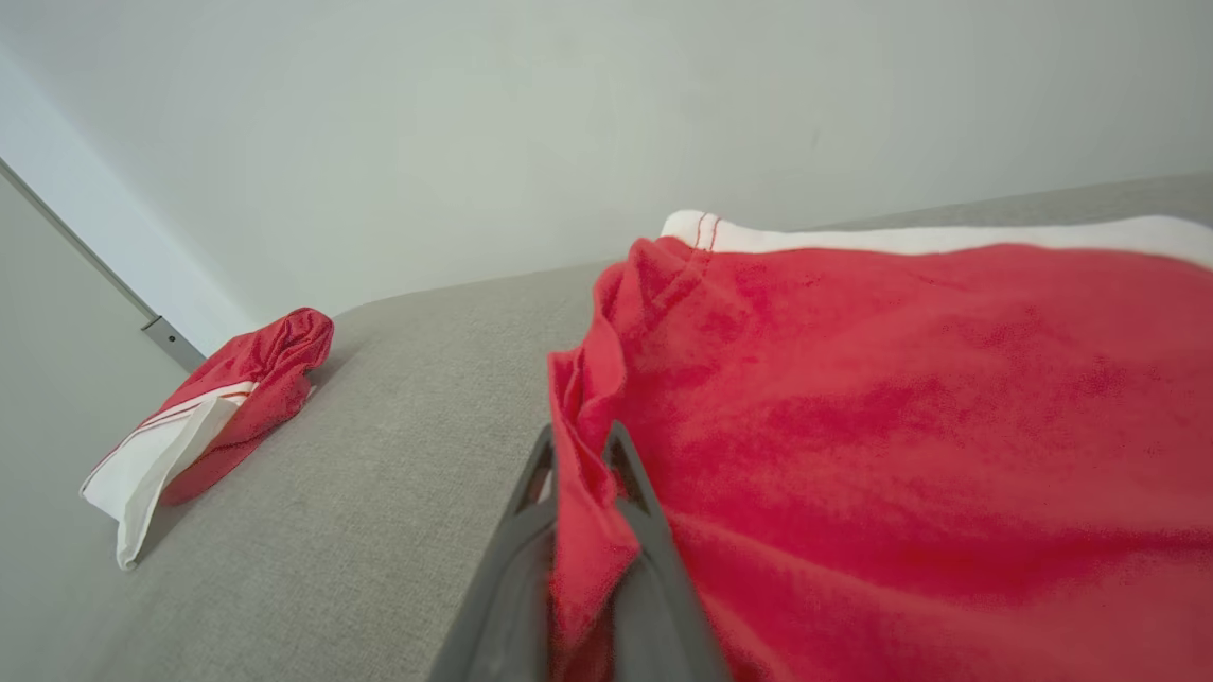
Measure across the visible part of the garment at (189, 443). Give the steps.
True size ≈ 21.1 cm
Edges: (112, 515), (326, 316)
Size in the image = √((326 - 112)² + (515 - 316)²) = 292 px
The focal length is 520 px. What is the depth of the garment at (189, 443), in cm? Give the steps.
Depth = focal length · true size / size in the image = 520 · 21.1 / 292 = 37.6 cm
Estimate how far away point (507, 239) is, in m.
0.641
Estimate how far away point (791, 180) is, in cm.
46.2
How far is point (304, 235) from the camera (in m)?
0.807
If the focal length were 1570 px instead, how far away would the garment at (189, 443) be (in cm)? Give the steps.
Depth = focal length · true size / size in the image = 1570 · 21.1 / 292 = 113.4 cm
